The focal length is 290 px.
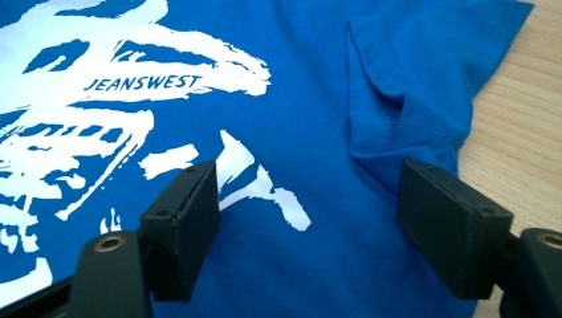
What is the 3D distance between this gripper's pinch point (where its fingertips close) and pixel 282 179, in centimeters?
0.8

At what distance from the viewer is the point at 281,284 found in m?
0.08

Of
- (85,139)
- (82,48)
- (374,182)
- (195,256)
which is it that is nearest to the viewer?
(195,256)

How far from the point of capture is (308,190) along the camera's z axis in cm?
9.5

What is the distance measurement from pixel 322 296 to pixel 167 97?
4.21 inches

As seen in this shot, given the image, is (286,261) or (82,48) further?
(82,48)

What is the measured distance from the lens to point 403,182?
0.286 ft

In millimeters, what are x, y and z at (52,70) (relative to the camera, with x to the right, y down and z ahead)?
(-113, -44, 142)

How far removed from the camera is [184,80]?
0.14 m

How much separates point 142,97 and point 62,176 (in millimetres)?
47

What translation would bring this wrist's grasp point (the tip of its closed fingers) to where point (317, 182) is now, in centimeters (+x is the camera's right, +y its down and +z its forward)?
(0.3, -0.1, -1.7)

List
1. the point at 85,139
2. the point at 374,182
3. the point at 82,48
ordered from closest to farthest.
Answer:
1. the point at 374,182
2. the point at 85,139
3. the point at 82,48

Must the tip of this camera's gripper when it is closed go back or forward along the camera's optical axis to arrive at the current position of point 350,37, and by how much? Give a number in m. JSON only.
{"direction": "forward", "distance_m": 0.039}

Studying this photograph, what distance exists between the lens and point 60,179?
113mm

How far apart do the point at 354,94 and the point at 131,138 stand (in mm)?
96

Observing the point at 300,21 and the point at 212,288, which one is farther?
the point at 300,21

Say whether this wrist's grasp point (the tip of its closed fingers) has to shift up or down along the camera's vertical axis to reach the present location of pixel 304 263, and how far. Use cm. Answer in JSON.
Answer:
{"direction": "down", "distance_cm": 2.2}

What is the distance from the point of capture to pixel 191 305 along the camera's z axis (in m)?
0.08

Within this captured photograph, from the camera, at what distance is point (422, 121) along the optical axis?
10.4cm

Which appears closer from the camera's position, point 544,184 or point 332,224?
point 332,224

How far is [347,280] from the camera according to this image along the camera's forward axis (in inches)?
3.18

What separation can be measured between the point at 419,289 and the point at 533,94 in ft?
0.39

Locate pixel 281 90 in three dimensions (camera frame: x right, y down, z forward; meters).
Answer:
(0.001, -0.032, 0.133)

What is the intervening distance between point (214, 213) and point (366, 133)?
59mm

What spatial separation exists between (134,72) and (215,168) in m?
0.09

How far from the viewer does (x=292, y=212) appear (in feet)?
0.30

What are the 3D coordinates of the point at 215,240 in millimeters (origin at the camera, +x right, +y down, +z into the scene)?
(-19, 24, 87)
